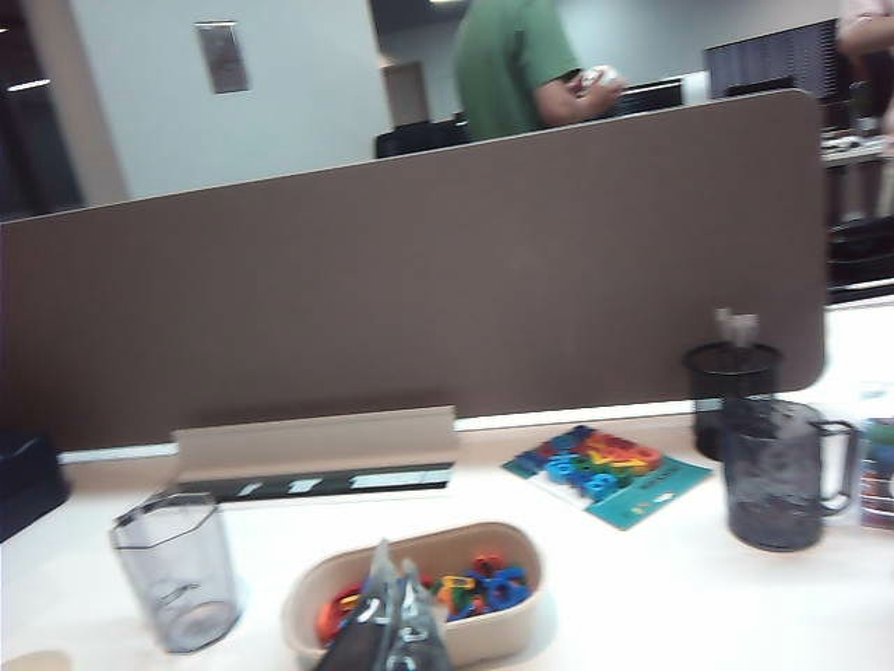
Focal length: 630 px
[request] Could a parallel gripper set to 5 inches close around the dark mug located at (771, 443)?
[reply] Yes
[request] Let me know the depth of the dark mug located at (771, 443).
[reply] Around 18.7 inches
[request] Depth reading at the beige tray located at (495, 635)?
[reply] Around 16.7 inches
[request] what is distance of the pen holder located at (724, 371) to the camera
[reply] Around 24.3 inches
